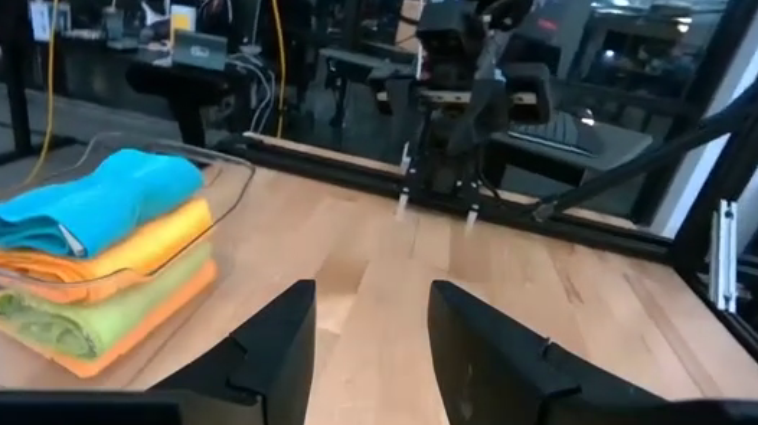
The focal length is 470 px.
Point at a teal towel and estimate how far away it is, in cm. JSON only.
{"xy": [71, 218], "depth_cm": 29.2}
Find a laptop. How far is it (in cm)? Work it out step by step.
Pixel: (199, 48)
Edge pixels: (172, 46), (227, 55)
Apparent size = √((227 - 172)² + (55 - 46)²) = 56 px
Physical size ≈ 25.2 cm
Distance from the camera = focal length · physical size / apparent size = 470 · 25.2 / 56 = 211.5 cm
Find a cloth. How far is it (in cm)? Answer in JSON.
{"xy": [87, 368], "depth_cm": 31.5}
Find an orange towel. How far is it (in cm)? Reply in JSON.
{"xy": [95, 277], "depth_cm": 30.4}
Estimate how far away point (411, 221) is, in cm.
65.3
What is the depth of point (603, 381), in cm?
6.1
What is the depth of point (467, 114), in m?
0.444
